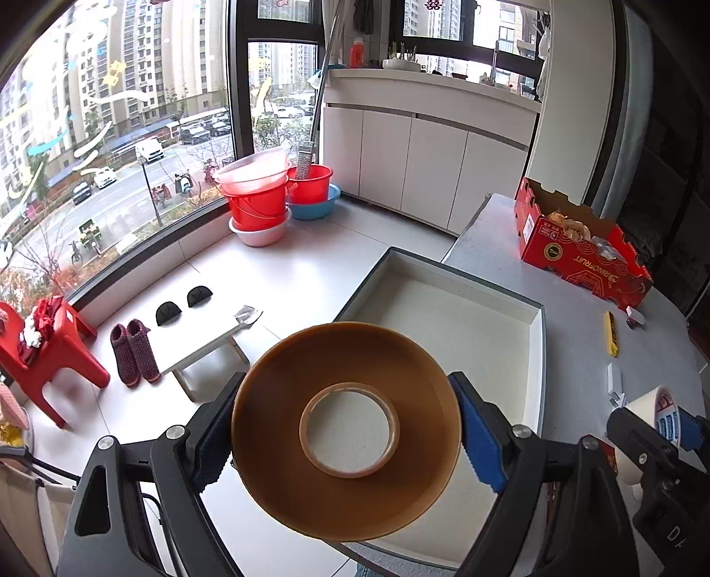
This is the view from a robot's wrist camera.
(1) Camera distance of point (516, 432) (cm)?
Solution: The distance from the camera to point (516, 432) is 6.6 cm.
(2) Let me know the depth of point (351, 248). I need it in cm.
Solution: The depth of point (351, 248) is 131.0 cm.
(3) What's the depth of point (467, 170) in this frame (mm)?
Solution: Seen from the camera, point (467, 170) lies at a depth of 1073 mm.
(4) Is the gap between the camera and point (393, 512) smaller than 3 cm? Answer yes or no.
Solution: No.
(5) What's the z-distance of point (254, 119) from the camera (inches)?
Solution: Point (254, 119) has a depth from the camera of 46.6 in.
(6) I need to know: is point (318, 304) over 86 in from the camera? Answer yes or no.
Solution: No.
